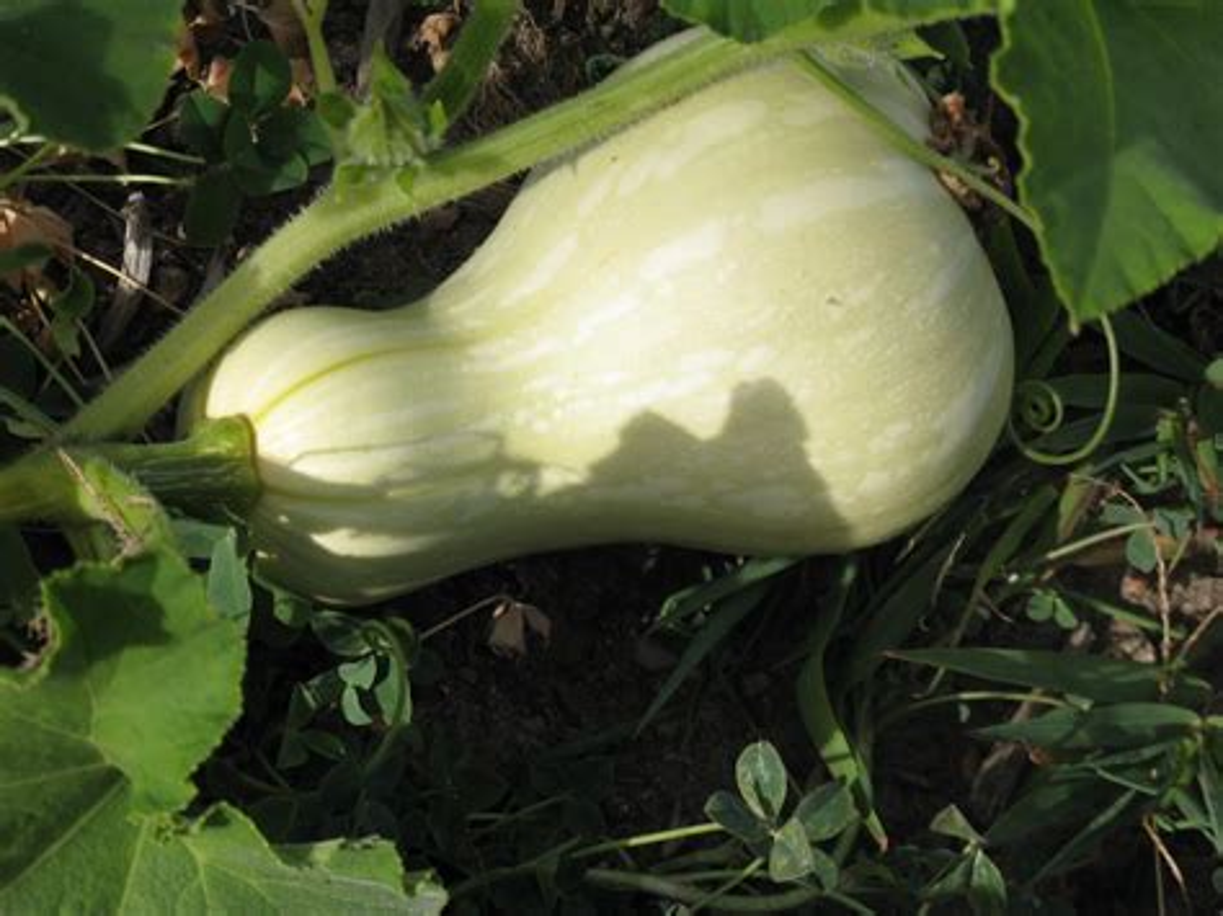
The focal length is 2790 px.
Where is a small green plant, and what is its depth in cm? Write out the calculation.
Pixel: (246, 140)
Edges: (202, 243), (282, 52)
Span in the image = √((282 − 202)² + (243 − 52)²) = 207 px
Physical span ≈ 6.0 cm
Distance = focal length × physical span ÷ span in the image = 2790 × 6.0 ÷ 207 = 80.9 cm
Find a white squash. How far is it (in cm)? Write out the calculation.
Pixel: (648, 357)
Edges: (261, 473), (981, 256)
Span in the image = √((981 − 261)² + (473 − 256)²) = 752 px
Physical span ≈ 20.7 cm
Distance = focal length × physical span ÷ span in the image = 2790 × 20.7 ÷ 752 = 76.8 cm
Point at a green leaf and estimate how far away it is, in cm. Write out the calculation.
Pixel: (1053, 672)
Edges: (894, 654), (1206, 690)
Span in the image = √((1206 − 894)² + (690 − 654)²) = 314 px
Physical span ≈ 9.3 cm
Distance = focal length × physical span ÷ span in the image = 2790 × 9.3 ÷ 314 = 82.6 cm
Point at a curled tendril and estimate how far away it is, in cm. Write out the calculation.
Pixel: (1053, 411)
Edges: (1023, 452), (1118, 354)
Span in the image = √((1118 − 1023)² + (452 − 354)²) = 136 px
Physical span ≈ 4.2 cm
Distance = focal length × physical span ÷ span in the image = 2790 × 4.2 ÷ 136 = 86.2 cm
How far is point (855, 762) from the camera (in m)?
0.82
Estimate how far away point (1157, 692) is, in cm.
83.4
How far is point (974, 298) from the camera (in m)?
0.78
